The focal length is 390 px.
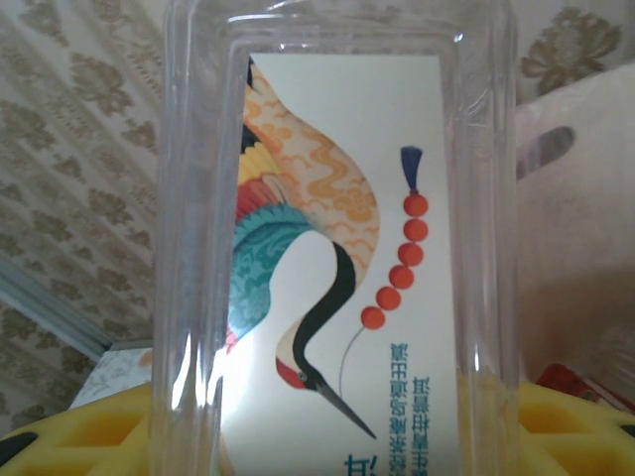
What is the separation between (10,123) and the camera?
0.47 meters

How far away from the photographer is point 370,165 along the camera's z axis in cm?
6.9

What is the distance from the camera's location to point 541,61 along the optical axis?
0.31 m

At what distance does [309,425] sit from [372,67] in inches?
2.54

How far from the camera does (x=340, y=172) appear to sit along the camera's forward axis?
0.07 meters

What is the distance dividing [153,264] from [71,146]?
0.723 ft

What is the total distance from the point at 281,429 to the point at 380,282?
2.9 cm

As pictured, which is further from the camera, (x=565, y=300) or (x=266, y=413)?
(x=565, y=300)

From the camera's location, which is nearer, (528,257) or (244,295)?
(244,295)

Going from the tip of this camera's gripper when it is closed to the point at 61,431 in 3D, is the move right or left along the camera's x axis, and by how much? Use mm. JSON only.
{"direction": "left", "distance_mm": 44}

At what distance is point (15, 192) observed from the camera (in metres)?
0.56

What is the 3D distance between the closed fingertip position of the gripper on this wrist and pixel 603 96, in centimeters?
27.2

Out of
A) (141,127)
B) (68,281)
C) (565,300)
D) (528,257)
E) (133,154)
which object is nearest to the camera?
(528,257)

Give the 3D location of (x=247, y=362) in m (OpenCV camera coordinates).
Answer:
(-0.012, 0.020, 0.062)

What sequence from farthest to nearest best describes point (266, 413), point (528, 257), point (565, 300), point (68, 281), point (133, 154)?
point (68, 281) → point (133, 154) → point (565, 300) → point (528, 257) → point (266, 413)

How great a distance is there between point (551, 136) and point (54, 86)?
48.7 cm

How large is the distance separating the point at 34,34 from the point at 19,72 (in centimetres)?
6.0

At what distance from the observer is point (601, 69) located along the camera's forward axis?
307 millimetres

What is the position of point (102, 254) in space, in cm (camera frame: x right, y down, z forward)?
(-36.0, 2.8, 63.6)

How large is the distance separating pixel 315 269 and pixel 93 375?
895 millimetres

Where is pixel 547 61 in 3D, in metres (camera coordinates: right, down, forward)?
(0.185, -0.143, 0.312)

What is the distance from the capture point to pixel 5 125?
0.47m

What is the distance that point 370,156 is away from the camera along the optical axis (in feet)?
0.23

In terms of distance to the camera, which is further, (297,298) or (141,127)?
(141,127)

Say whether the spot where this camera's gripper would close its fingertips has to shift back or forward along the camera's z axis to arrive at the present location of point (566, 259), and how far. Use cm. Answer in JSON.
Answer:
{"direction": "forward", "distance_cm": 22.9}

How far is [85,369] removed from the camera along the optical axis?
0.84 m

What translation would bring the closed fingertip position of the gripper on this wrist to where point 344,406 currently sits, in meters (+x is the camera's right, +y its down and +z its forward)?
(0.003, -0.008, -0.031)
